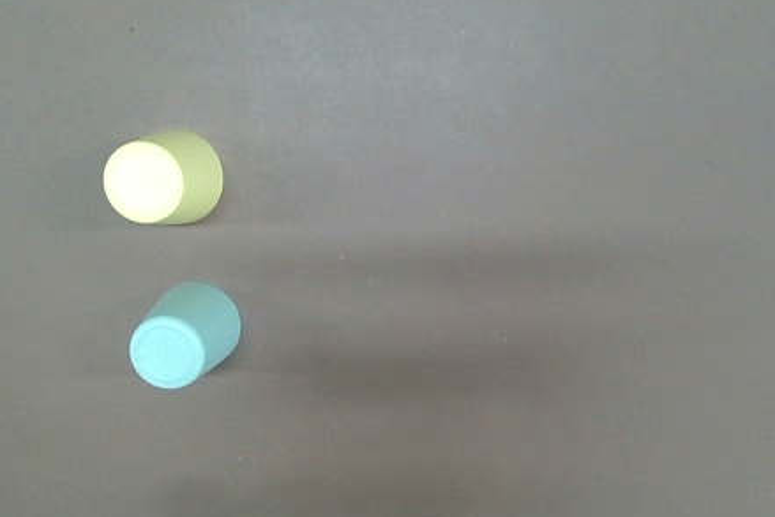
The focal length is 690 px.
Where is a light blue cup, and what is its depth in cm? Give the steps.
Location: (191, 329)
Endpoints: (154, 306), (214, 366)
Size in the image = √((214 - 154)² + (366 - 306)²) = 85 px
Real size ≈ 6.4 cm
Depth = focal length × real size / size in the image = 690 × 6.4 / 85 = 52.0 cm
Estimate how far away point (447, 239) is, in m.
0.561
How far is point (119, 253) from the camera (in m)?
0.572
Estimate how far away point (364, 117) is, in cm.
54.1
